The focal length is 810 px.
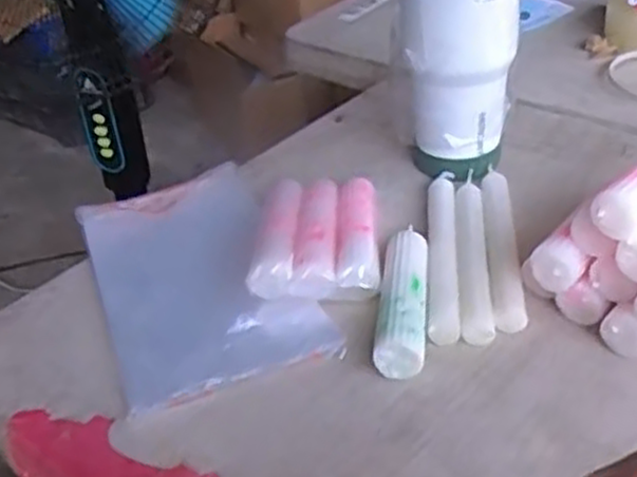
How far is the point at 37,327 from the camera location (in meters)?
0.62

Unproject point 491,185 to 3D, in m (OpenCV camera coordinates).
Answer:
(0.152, -0.047, 0.710)

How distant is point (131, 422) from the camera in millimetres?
524

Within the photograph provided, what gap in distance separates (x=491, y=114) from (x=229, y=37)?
6.483 ft

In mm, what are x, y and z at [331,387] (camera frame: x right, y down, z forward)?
(8, 100, 540)

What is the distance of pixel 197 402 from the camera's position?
53.7 cm

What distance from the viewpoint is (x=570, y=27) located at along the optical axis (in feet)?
3.30

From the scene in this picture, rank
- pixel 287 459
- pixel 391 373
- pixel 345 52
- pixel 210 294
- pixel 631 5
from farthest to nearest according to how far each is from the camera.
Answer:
1. pixel 345 52
2. pixel 631 5
3. pixel 210 294
4. pixel 391 373
5. pixel 287 459

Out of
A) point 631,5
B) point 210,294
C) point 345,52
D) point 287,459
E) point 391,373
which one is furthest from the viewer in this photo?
point 345,52

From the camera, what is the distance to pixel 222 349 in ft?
1.89

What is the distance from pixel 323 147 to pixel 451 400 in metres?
0.37

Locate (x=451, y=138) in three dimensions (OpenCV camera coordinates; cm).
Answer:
(11.8, -8.9, 71.9)

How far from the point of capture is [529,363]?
0.54 metres

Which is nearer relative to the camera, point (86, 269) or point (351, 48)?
point (86, 269)

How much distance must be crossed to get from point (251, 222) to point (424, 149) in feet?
0.57

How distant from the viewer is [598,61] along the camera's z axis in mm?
925

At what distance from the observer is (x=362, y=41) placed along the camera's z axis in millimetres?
1078

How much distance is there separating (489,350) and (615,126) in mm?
369

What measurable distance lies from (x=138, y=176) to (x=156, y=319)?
62.5 centimetres

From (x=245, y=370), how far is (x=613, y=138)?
1.453ft

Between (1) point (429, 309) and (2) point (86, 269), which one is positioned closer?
(1) point (429, 309)

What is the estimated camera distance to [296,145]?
0.83 m

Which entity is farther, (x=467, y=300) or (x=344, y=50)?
(x=344, y=50)
